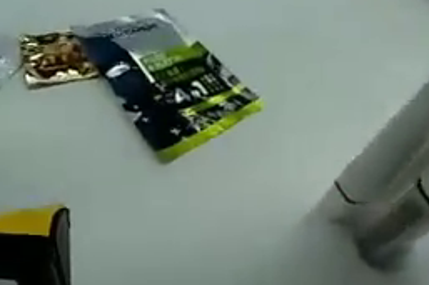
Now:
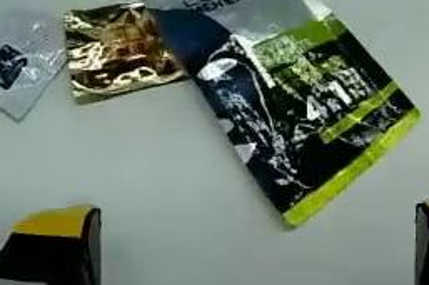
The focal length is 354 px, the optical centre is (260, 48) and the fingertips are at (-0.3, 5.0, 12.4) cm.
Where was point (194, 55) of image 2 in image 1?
[104, 63]
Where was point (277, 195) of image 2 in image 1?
[155, 143]
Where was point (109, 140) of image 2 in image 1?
[49, 110]
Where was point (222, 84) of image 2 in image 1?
[121, 79]
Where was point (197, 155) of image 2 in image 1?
[104, 122]
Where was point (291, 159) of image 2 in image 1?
[165, 122]
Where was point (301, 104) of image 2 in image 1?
[172, 92]
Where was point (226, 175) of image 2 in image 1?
[122, 133]
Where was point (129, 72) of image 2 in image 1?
[62, 71]
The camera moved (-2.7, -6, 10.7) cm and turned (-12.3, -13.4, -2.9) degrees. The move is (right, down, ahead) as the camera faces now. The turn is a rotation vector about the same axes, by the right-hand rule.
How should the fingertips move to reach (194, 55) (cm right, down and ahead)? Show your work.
In image 1: (104, 63)
Lens distortion: large, but it has little effect on this depth
With the camera's turn undone = (104, 63) rotated by (12.3, 13.4, 2.9) degrees = (195, -18)
Parallax in y = -18 - 55 = -73 px
Pixels from centre = -18 - 48 = -66 px
Depth = (focal length · move down - pixels from centre · move ahead) / parallax = (354 · (-6) - (-66) · 10.7) / (-73) = (-2124 - (-706.2)) / (-73) = -1417.8 / (-73) = 19.4 cm
Right of the camera = (x - centre x) · depth / focal length = (194 - 260) · 19.4 / 354 = -3.6 cm
Down from the camera = (y - centre y) · depth / focal length = (55 - 48) · 19.4 / 354 = 0.4 cm
Offset = (right, down, depth) - fingertips = (-3.6, 0.4, 19.4) - (-0.3, 5.0, 12.4) = (-3.3, -4.6, 7.0) cm
Would closing now pinch that exact spot? no
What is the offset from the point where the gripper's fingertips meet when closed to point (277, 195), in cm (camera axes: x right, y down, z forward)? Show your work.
In image 1: (155, 143)
Lens distortion: large, but it has little effect on this depth
With the camera's turn undone = (155, 143) rotated by (12.3, 13.4, 2.9) degrees = (240, 59)
Parallax in y = 59 - 195 = -136 px
Pixels from centre = 59 - 48 = 11 px
Depth = (focal length · move down - pixels from centre · move ahead) / parallax = (354 · (-6) - 11 · 10.7) / (-136) = (-2124 - 117.7) / (-136) = -2241.7 / (-136) = 16.5 cm
Right of the camera ≈ 0.9 cm
Down from the camera ≈ 7.3 cm
Offset = (right, down, depth) - fingertips = (0.9, 7.3, 16.5) - (-0.3, 5.0, 12.4) = (1.2, 2.3, 4.1) cm
Would closing now pinch that exact spot? no
